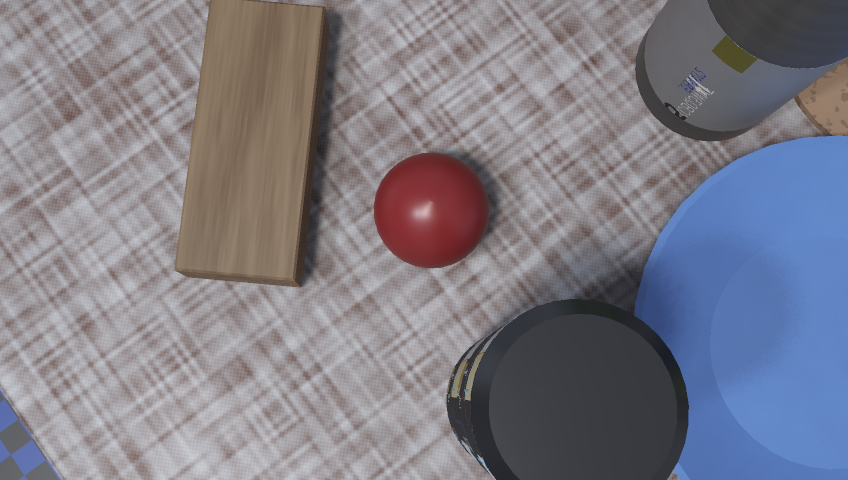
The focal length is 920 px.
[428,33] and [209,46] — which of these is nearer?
[209,46]

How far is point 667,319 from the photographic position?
0.341 meters

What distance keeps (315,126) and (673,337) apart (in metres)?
0.157

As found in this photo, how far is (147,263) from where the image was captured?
35.5cm

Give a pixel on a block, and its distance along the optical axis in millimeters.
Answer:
(254, 143), 340 millimeters

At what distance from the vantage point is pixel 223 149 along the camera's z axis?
0.339 meters

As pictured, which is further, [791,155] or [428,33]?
[428,33]

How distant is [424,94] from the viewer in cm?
36.9

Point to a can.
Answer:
(570, 397)

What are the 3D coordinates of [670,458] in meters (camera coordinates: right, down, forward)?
(0.058, 0.052, 0.218)

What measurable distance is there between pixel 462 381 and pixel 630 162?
14.3 centimetres

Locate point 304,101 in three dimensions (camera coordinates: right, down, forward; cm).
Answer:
(-4.5, -5.2, 34.3)

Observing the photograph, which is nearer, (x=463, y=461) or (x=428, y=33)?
(x=463, y=461)

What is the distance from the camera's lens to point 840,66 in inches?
14.57

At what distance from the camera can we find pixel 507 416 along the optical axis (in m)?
0.217

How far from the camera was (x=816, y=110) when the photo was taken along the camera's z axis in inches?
14.45

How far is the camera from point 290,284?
346 millimetres

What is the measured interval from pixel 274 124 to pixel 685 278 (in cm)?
16.4

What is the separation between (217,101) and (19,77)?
0.089 metres
